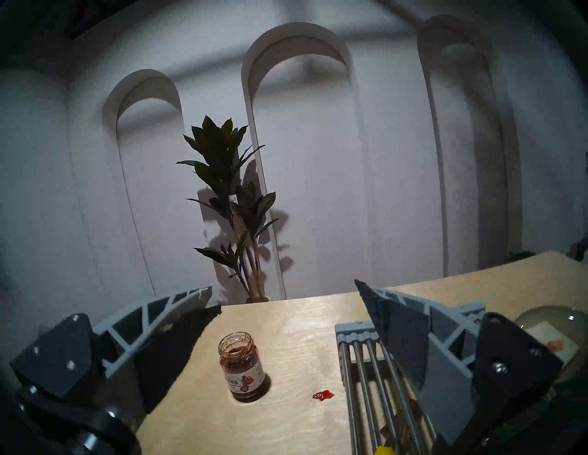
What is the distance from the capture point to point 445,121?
1608mm

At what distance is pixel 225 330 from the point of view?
0.49 meters

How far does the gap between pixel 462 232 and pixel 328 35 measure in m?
1.91

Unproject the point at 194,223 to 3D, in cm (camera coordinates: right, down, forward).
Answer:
(-82.3, -2.1, 190.5)

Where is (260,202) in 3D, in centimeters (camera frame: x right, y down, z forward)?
(-20.9, -17.2, 160.8)

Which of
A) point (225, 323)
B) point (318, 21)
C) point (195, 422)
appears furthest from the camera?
point (318, 21)

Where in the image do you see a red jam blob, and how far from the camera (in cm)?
(322, 395), 28.9 cm

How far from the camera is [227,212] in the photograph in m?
1.52

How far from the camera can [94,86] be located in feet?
5.16

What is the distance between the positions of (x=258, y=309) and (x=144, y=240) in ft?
6.36

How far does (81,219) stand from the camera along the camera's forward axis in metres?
1.81

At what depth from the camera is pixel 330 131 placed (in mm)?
1693

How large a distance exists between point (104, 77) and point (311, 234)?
227.4cm

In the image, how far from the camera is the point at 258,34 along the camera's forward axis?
1.43 metres

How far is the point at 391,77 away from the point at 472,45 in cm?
104.1

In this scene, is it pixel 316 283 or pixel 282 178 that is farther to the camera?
pixel 316 283

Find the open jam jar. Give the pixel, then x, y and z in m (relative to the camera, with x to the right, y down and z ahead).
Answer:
(241,368), at (-0.064, 0.191, 0.283)

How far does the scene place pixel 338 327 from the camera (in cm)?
29.7

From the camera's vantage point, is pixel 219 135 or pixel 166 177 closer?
pixel 219 135
